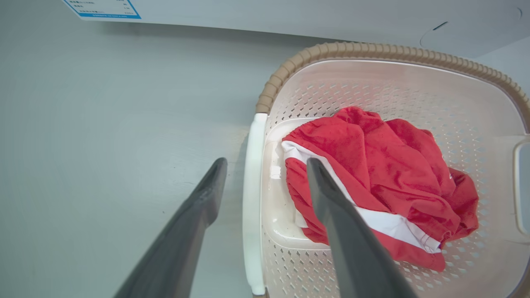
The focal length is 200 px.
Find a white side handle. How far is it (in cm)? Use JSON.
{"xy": [256, 135], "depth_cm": 11.8}
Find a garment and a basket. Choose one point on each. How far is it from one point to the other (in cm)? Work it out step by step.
Garment: at (413, 197), depth ≈ 19.7 cm
Basket: at (425, 87), depth ≈ 20.9 cm
Gap across the image ≈ 11.7 cm
Depth gap = 20.9 − 19.7 = 1.2 cm
Distance = √(gap across the image² + depth gap²) = √(11.7² + 1.2²) = 11.8 cm
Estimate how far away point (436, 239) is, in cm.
21.3
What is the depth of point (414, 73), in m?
0.19
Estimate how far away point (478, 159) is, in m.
0.23
